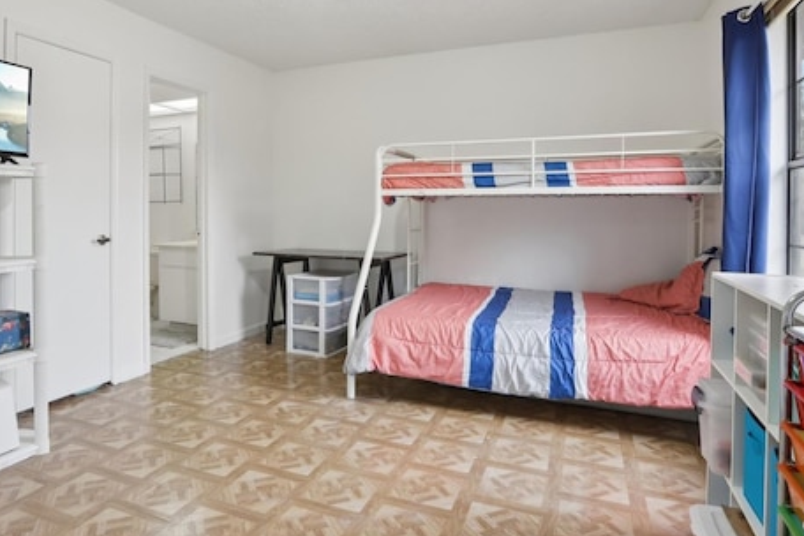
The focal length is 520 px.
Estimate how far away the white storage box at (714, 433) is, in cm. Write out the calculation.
Endpoints: (713, 377), (713, 472)
Real size ~ 30.8 cm
Size in pixels = 472 - 377 = 95 px
Distance = focal length * real size / size in pixels = 520 * 30.8 / 95 = 168.6 cm
